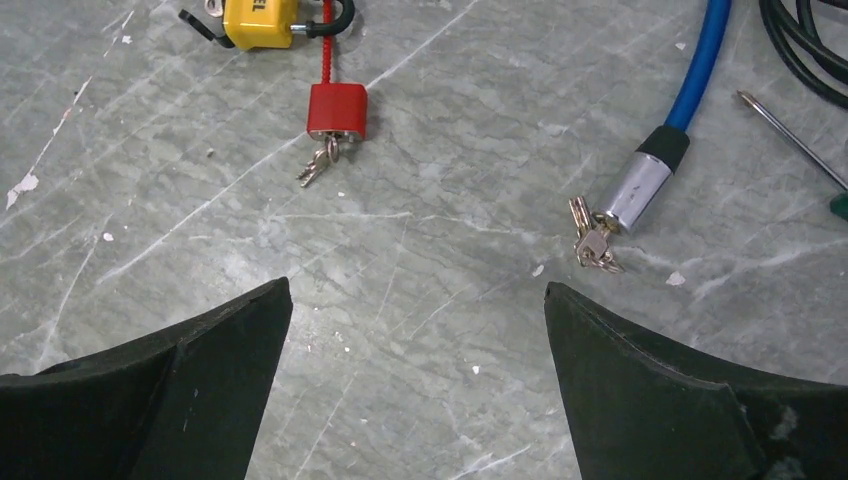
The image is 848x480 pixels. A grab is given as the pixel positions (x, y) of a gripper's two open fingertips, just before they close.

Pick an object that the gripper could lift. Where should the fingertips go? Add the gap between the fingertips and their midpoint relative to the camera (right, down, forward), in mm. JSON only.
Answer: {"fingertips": [[588, 173], [663, 218]], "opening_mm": 47, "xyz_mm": [108, -23, 242]}

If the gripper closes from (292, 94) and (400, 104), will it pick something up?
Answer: Yes

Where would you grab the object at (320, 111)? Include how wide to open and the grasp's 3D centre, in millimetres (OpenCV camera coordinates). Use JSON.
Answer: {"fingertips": [[301, 126], [384, 133]], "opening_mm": 55, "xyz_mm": [-56, -68, 272]}

